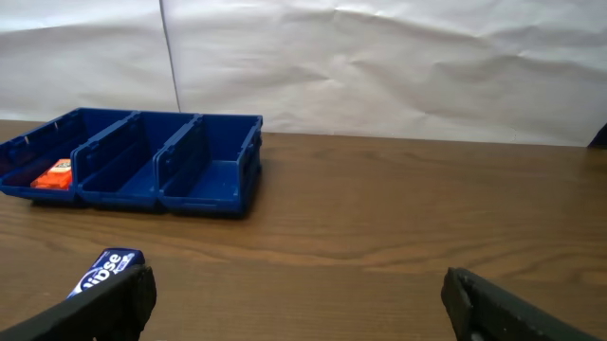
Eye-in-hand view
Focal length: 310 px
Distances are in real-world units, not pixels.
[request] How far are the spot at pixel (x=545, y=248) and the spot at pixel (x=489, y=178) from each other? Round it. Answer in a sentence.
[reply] Going straight from the spot at pixel (x=545, y=248) to the spot at pixel (x=489, y=178) covers 16 cm.
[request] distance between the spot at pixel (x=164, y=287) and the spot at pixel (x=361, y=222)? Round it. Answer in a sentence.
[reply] The actual distance between the spot at pixel (x=164, y=287) and the spot at pixel (x=361, y=222) is close to 23 cm.
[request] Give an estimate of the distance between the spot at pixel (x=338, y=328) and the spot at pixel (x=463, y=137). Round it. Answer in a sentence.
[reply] Taking depth into account, the spot at pixel (x=338, y=328) and the spot at pixel (x=463, y=137) are 47 cm apart.
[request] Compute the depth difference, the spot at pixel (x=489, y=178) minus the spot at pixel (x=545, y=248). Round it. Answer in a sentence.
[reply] The spot at pixel (x=489, y=178) is more remote from the camera than the spot at pixel (x=545, y=248) by 13 cm.
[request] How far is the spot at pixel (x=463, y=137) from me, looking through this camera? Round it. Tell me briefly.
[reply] The spot at pixel (x=463, y=137) sits 58 cm from the camera.
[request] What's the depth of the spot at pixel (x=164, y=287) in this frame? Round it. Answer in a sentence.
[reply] As far as I can tell, the spot at pixel (x=164, y=287) is 29 cm from the camera.
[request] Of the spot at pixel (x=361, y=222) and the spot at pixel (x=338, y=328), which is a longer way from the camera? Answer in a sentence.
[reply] Comparing the spot at pixel (x=338, y=328) and the spot at pixel (x=361, y=222), the more distant object is the spot at pixel (x=361, y=222).
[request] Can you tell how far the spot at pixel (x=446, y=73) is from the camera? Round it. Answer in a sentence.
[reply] The camera sees the spot at pixel (x=446, y=73) at a depth of 52 cm.
